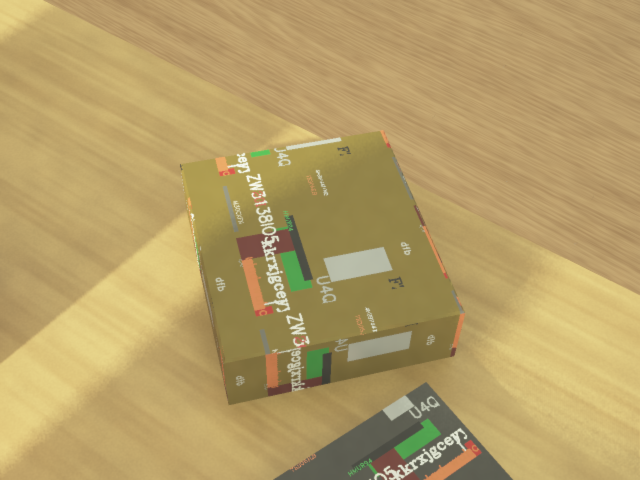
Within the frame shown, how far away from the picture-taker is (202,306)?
1.022 ft

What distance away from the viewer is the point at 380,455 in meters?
0.258

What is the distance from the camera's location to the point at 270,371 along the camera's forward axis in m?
0.276

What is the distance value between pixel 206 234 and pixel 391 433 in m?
0.093

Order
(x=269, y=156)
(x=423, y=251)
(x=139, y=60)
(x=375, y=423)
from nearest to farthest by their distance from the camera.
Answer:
(x=375, y=423) → (x=423, y=251) → (x=269, y=156) → (x=139, y=60)

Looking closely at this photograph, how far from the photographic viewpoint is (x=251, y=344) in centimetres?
26.9

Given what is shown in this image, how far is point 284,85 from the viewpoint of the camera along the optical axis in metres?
1.331

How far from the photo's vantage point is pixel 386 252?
0.964 ft

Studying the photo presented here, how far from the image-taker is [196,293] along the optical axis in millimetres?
315

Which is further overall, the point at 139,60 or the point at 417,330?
the point at 139,60

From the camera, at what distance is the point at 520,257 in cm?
32.9

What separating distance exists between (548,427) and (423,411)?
0.150 ft

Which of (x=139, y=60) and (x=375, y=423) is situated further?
(x=139, y=60)

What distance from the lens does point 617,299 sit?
31.7 cm

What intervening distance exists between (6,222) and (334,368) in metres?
0.145

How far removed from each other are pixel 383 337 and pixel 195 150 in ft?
0.431

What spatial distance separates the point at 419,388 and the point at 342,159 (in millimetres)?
94

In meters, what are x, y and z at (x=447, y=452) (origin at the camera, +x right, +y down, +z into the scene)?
(0.038, 0.064, 0.259)

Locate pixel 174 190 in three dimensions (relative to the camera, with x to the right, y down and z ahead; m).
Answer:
(-0.058, -0.020, 0.348)

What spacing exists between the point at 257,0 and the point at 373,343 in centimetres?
127.9

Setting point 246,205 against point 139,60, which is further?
point 139,60

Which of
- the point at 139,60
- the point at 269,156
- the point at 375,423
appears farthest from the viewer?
the point at 139,60

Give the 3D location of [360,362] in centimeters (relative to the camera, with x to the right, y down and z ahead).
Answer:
(1.3, 4.0, 28.6)
